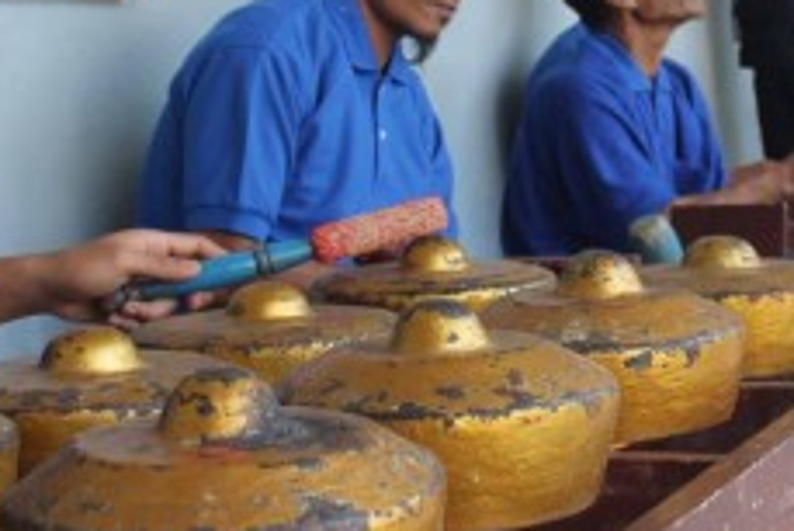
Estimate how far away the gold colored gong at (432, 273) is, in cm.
168.3
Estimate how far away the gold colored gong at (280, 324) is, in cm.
145.9
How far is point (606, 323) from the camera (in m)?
1.422
